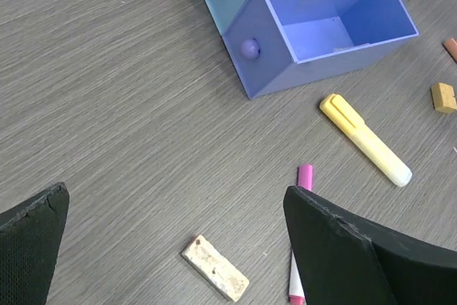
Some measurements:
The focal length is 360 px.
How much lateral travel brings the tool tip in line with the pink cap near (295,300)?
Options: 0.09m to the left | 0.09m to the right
0.09m to the right
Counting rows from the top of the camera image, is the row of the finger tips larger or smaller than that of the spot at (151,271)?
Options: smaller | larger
smaller
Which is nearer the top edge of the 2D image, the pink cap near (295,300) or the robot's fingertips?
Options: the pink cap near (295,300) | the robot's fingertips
the robot's fingertips
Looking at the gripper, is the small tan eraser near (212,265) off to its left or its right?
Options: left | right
right
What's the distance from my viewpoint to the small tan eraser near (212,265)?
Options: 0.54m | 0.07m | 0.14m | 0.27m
0.27m
